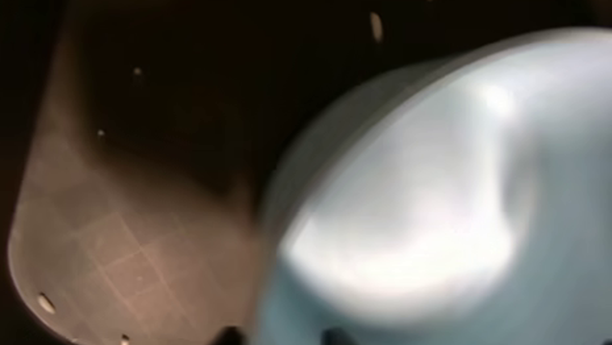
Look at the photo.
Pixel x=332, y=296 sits 5.1 in from the camera.
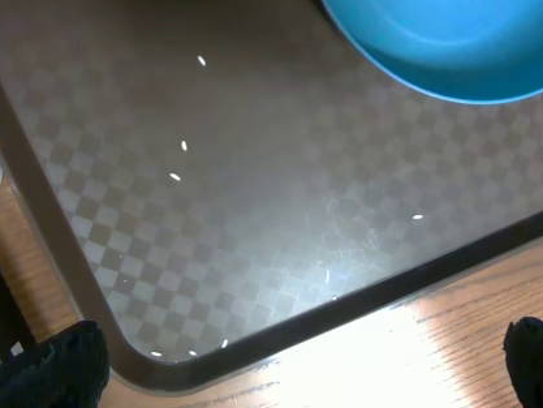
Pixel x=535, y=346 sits 3.0 in from the camera.
